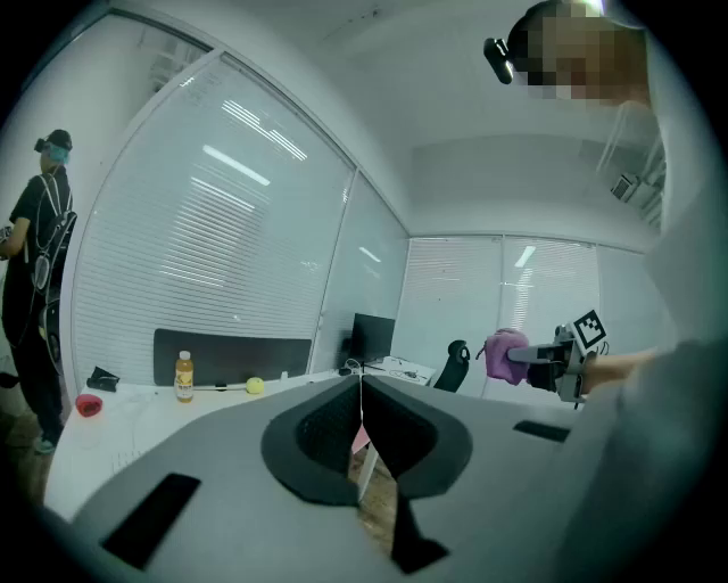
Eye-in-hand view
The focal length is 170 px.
Question: Tell me the distance from the viewpoint to the surface at (339, 261). [m]
Answer: 1.19 m

Question: Can you tell me which is farther away, the surface at (490, 312) or the surface at (427, 295)?
Answer: The surface at (427, 295)

Question: Which is the closer of the two, the surface at (489, 302) or the surface at (205, 330)?
Answer: The surface at (205, 330)

Question: Camera distance of the surface at (435, 226) in m?
Answer: 2.04 m

Question: I want to know how far the surface at (435, 226) is from the surface at (205, 330). [m]
Answer: 2.40 m

Question: Now find how far the surface at (339, 261) is from the surface at (427, 295). [m]
Answer: 1.26 m

Question: what is distance of the surface at (423, 199) to the camera
[m]
Answer: 2.17 m

